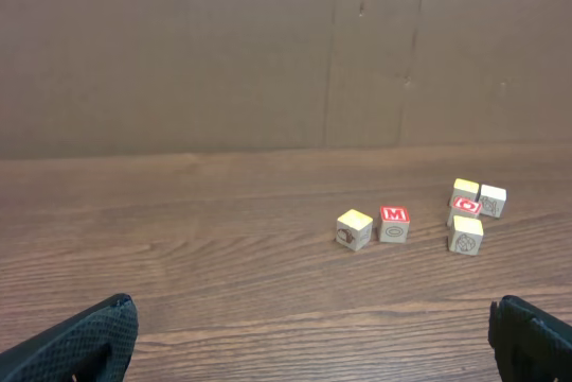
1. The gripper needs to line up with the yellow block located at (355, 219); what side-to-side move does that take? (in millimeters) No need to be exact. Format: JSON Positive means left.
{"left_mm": -50}
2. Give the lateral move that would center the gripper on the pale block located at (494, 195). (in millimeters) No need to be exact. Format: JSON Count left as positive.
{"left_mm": -239}
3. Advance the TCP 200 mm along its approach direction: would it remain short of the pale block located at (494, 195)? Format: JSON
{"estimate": true}
